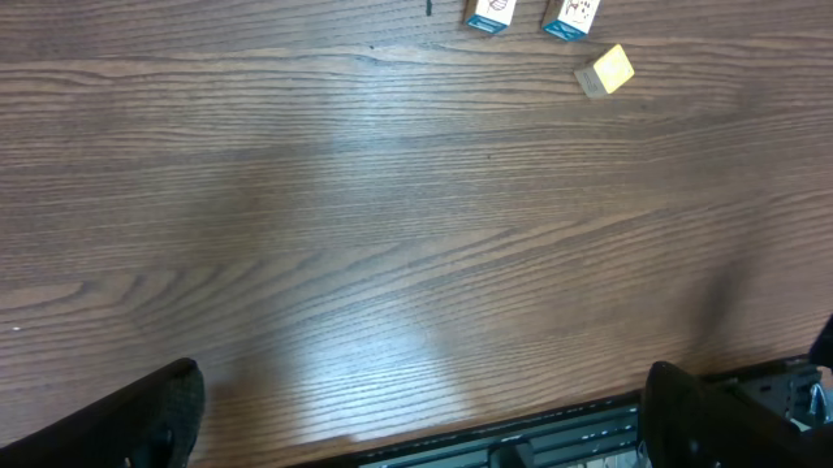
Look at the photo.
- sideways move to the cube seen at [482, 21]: right: 5 centimeters
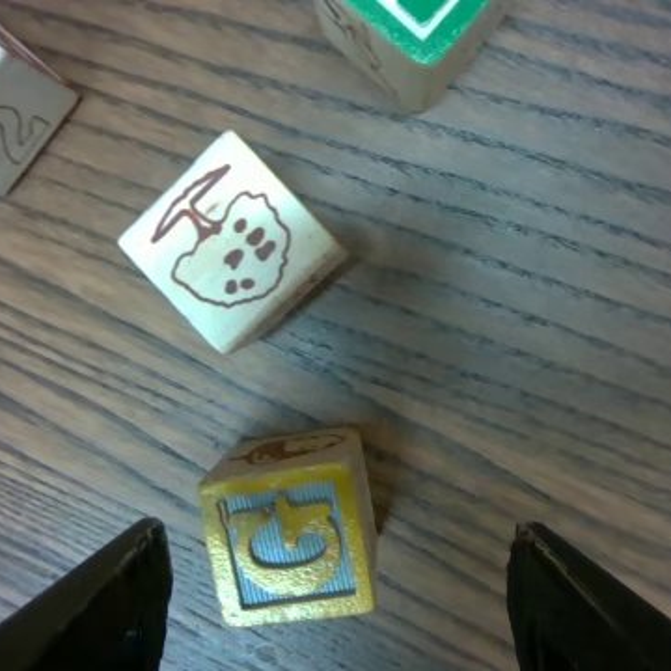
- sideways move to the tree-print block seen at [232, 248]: left: 2 centimeters
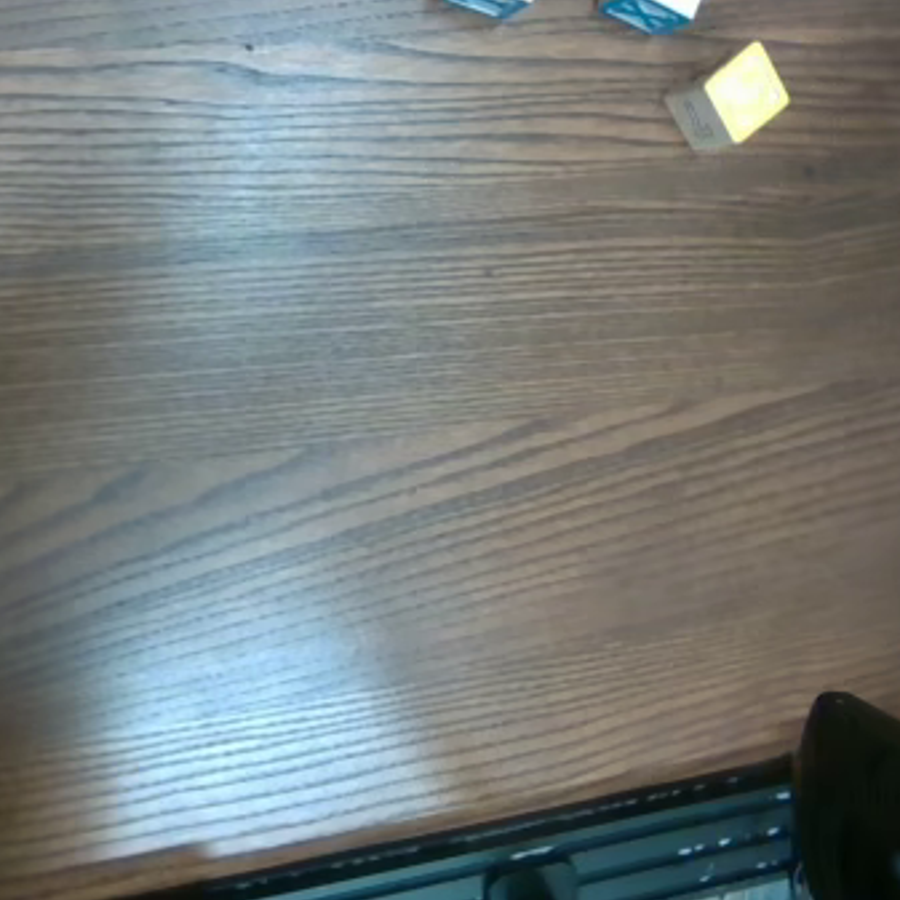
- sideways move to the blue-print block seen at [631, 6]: right: 12 centimeters
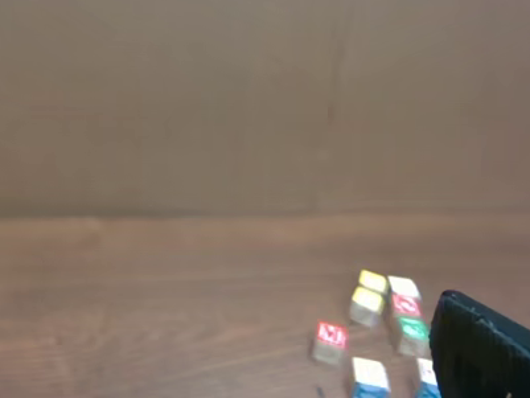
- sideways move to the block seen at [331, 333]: right: 15 centimeters
